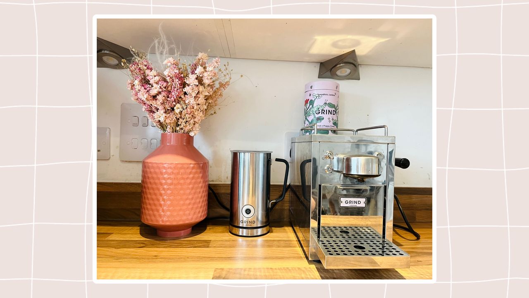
[request] Tell me how wide the dried flower bouquet is. [cm] Round it.
[reply] 22 cm
[request] What's the camera's distance to the coffee tin located at (321,105), in cm? Round it.
[reply] 70 cm
[request] What would the coffee tin located at (321,105) measure tip to tip, in cm? Round it.
[reply] 14 cm
